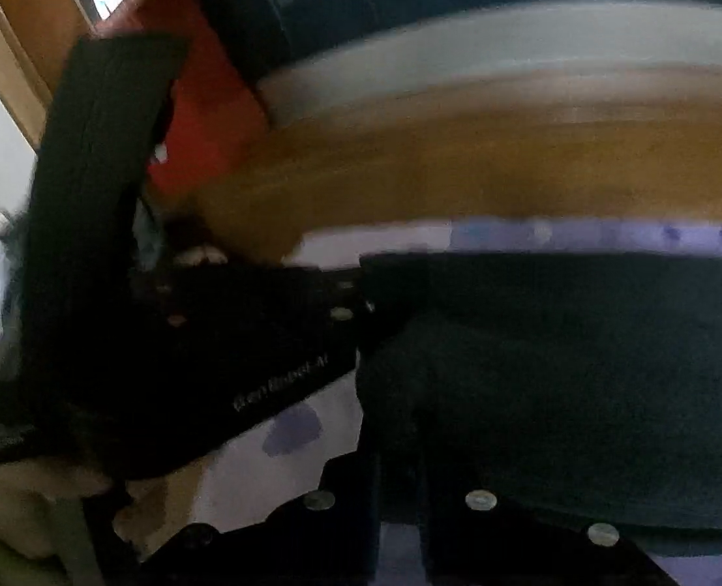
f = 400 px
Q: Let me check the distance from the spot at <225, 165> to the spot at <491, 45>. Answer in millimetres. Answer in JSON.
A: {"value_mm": 264}
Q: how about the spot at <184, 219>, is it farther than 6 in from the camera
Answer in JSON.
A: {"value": true}
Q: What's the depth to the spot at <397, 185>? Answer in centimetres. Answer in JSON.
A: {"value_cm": 25.5}
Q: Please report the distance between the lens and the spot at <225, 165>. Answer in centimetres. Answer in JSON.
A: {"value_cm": 36.0}
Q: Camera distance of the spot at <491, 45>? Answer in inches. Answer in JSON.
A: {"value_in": 10.6}
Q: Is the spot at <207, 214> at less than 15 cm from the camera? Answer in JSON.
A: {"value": false}
